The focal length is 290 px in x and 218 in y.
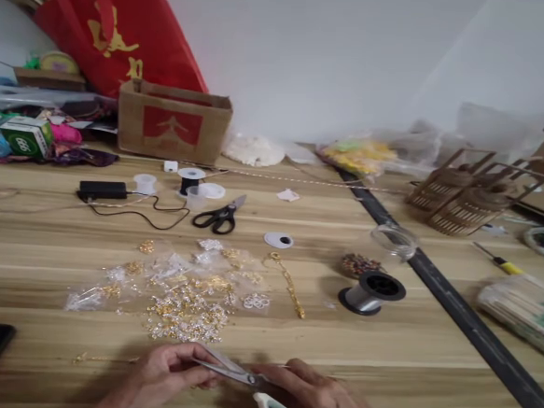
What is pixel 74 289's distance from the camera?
343 mm

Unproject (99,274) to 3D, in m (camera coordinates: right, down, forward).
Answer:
(-0.258, 0.136, 0.380)

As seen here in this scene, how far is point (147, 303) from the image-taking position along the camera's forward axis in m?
0.36

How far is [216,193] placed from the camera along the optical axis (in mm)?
677

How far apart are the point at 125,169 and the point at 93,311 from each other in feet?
1.61

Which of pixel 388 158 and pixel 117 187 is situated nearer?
pixel 117 187

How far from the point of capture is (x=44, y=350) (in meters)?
0.25

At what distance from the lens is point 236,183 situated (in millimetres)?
760

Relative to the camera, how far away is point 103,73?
0.77 m

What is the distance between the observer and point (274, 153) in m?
0.95

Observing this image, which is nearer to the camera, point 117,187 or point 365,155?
point 117,187

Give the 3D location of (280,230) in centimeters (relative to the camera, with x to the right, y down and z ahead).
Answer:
(1.7, 7.4, 61.2)

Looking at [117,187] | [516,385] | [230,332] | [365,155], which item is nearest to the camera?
[230,332]

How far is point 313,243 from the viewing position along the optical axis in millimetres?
606

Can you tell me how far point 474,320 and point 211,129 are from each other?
71.0 centimetres

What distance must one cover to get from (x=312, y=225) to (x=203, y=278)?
1.028ft

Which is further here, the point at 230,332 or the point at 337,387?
the point at 230,332

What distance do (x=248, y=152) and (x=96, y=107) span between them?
0.44 metres

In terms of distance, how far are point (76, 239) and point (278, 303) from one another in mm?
368

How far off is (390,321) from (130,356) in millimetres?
393

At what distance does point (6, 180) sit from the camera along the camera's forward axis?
1.777 ft

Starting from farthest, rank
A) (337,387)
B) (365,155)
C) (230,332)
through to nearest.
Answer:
(365,155) → (230,332) → (337,387)

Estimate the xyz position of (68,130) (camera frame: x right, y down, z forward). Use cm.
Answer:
(-51.7, -25.2, 71.6)
